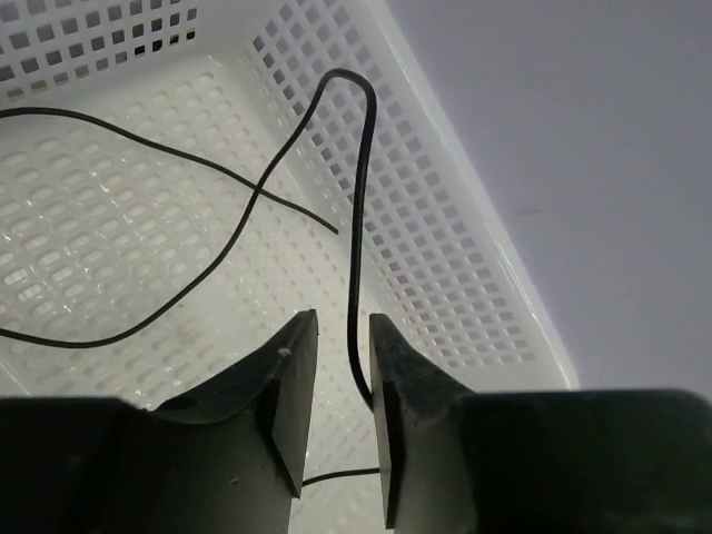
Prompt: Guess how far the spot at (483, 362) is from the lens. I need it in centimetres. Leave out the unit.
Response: 28.2

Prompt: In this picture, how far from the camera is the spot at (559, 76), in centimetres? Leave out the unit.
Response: 17.5

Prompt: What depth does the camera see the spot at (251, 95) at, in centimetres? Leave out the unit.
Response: 26.6

